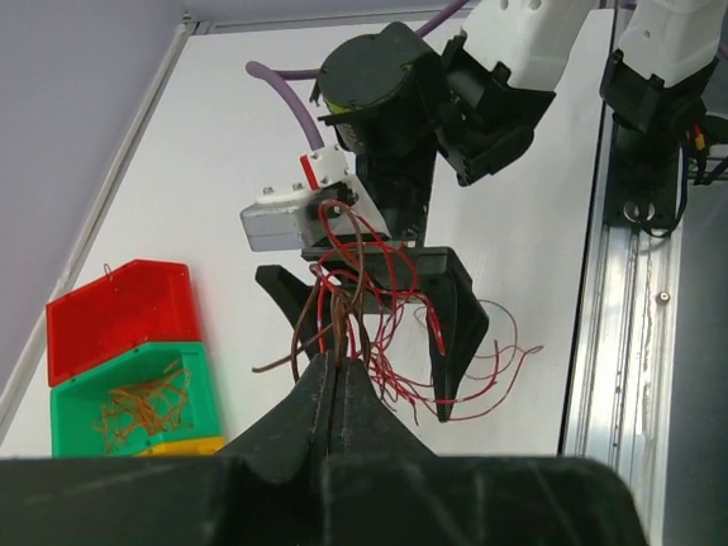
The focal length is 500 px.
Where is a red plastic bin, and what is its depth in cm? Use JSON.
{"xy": [143, 303], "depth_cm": 67.4}
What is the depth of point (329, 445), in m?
0.08
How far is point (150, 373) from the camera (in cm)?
60.5
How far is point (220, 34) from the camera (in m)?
0.88
